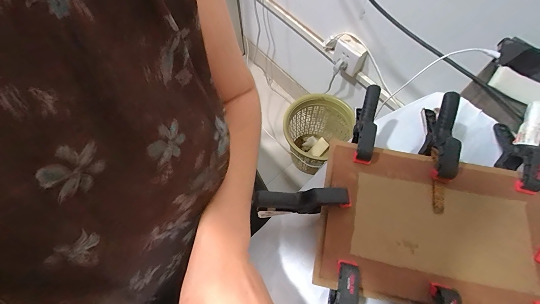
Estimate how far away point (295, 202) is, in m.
0.290
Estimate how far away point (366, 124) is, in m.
0.336
